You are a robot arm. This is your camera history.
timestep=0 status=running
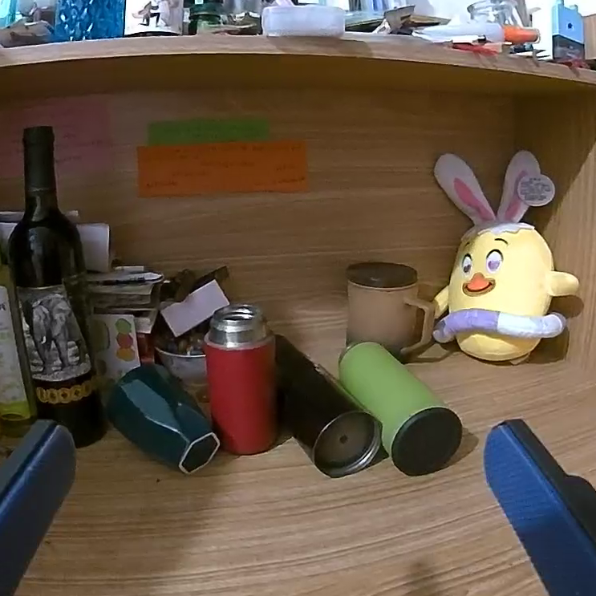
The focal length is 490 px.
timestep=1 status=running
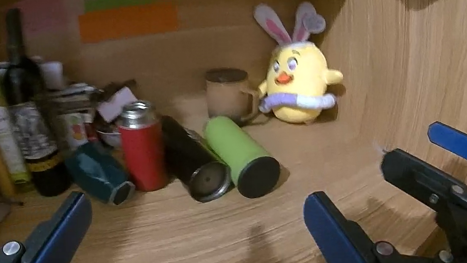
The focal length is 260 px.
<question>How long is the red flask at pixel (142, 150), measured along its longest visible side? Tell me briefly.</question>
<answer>I'd put the red flask at pixel (142, 150) at 0.132m.</answer>
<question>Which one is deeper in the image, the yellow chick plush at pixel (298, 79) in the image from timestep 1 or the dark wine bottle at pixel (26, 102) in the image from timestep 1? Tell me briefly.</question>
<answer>The farther one is the yellow chick plush.</answer>
